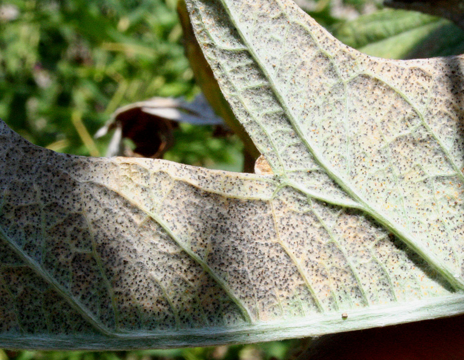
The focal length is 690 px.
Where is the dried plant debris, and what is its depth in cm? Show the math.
Position in the image: (155, 125)
Endpoints: (96, 137), (213, 111)
Span in the image = √((213 - 96)² + (137 - 111)²) = 120 px
Real span ≈ 3.8 cm
Distance = focal length · real span / span in the image = 690 · 3.8 / 120 = 21.9 cm
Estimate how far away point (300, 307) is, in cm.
15.6
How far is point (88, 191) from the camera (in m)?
0.150
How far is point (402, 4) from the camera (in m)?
0.197
